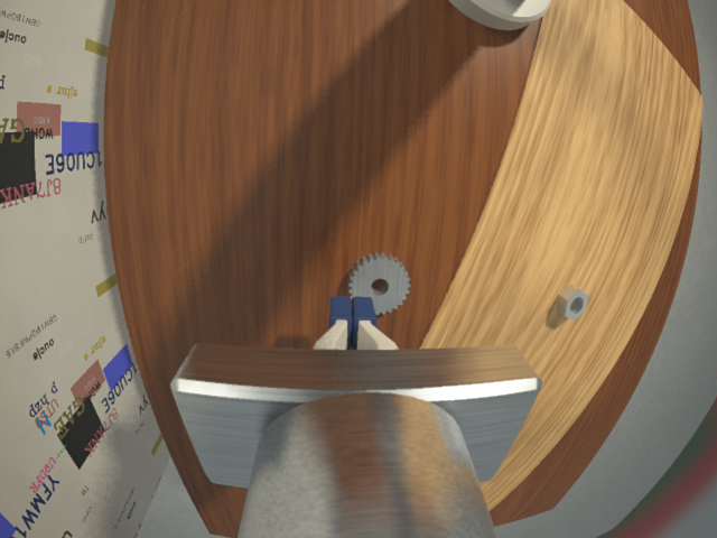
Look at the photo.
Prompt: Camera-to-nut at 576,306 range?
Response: 24.6 cm

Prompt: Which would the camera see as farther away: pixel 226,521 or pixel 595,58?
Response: pixel 226,521

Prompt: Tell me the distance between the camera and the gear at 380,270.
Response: 21.6 cm

